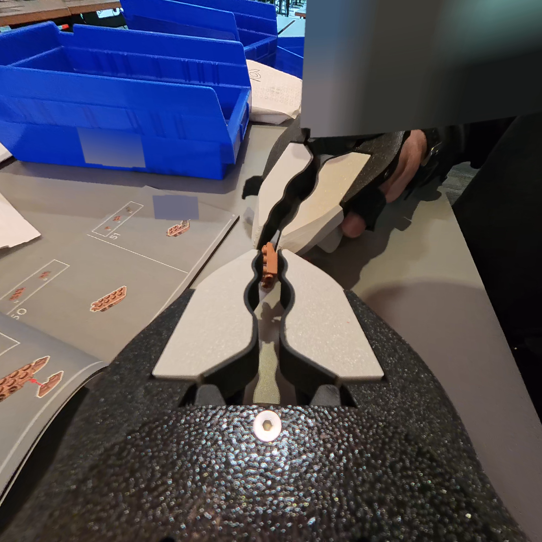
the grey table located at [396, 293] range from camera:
21.4 centimetres
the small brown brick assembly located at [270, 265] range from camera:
13.5 centimetres
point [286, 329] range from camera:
7.6 centimetres
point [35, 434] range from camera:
10.8 centimetres
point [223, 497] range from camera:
4.0 centimetres
